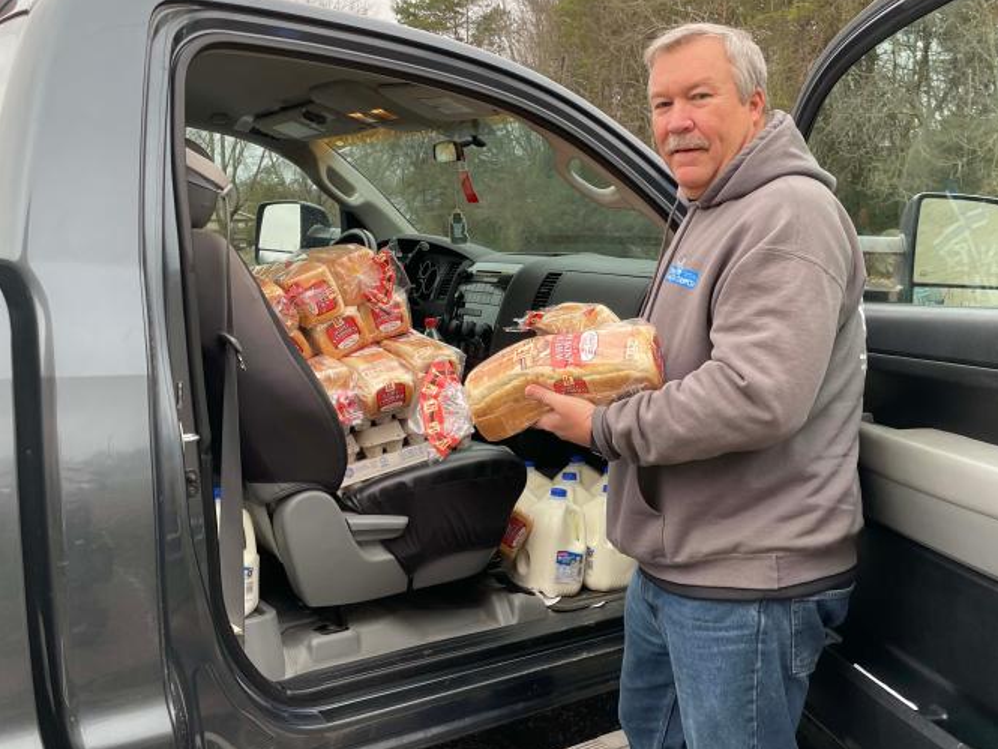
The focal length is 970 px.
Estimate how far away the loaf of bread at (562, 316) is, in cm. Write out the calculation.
Endpoints: (517, 325), (619, 317)
Actual size ~ 20.2 cm
Apparent size = sqrt((619 - 517)**2 + (325 - 317)**2) = 102 px
Depth = focal length * actual size / apparent size = 970 * 20.2 / 102 = 192.1 cm
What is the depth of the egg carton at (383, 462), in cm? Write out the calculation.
Endpoints: (339, 487), (438, 454)
Actual size ~ 25.6 cm
Apparent size = sqrt((438 - 339)**2 + (487 - 454)**2) = 104 px
Depth = focal length * actual size / apparent size = 970 * 25.6 / 104 = 238.8 cm
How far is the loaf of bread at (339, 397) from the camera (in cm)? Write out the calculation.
Endpoints: (317, 357), (356, 429)
Actual size ~ 20.5 cm
Apparent size = sqrt((356 - 317)**2 + (429 - 357)**2) = 82 px
Depth = focal length * actual size / apparent size = 970 * 20.5 / 82 = 242.5 cm
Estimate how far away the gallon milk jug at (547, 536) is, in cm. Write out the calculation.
Endpoints: (567, 488), (537, 595)
Actual size ~ 28.9 cm
Apparent size = sqrt((567 - 537)**2 + (595 - 488)**2) = 111 px
Depth = focal length * actual size / apparent size = 970 * 28.9 / 111 = 252.5 cm
